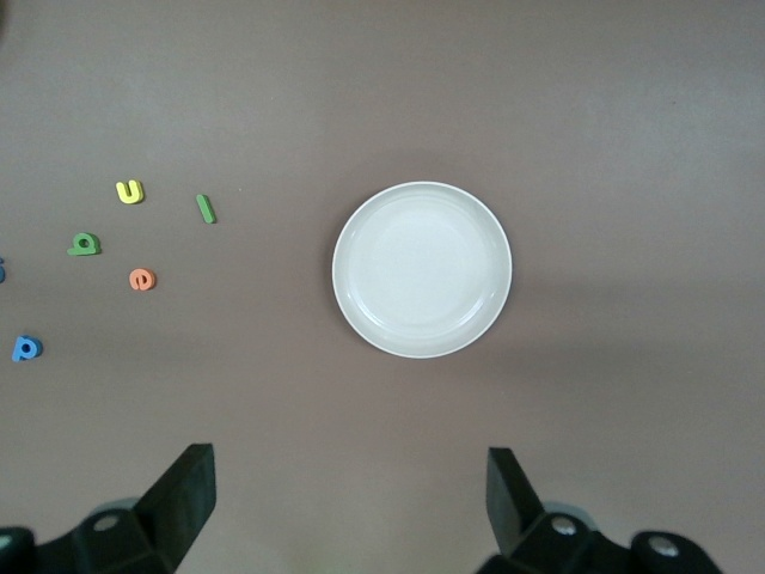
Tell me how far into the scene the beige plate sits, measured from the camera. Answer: 53.1 cm
